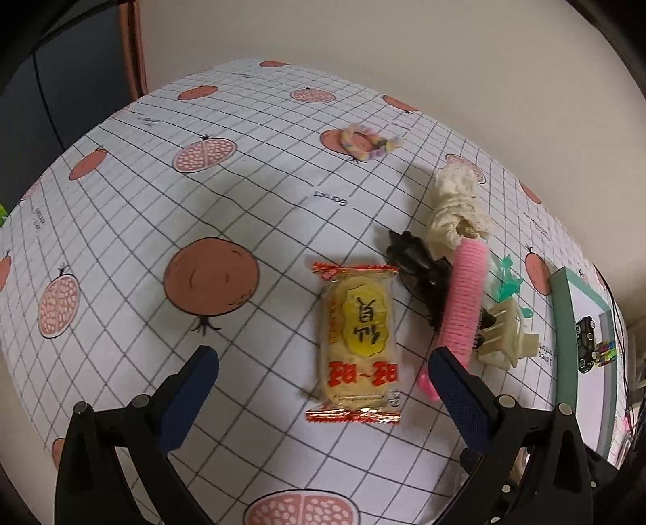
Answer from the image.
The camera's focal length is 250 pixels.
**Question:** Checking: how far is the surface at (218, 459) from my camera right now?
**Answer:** 11.0 centimetres

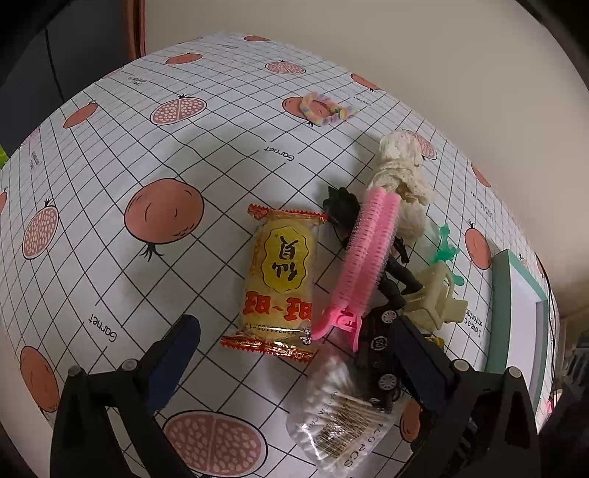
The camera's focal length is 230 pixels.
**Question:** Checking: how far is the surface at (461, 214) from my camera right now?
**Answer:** 24.3 centimetres

